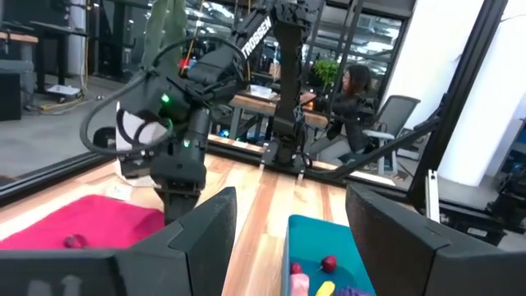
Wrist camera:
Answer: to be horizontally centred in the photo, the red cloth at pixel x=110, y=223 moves right.
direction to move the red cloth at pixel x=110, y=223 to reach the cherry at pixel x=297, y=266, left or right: right
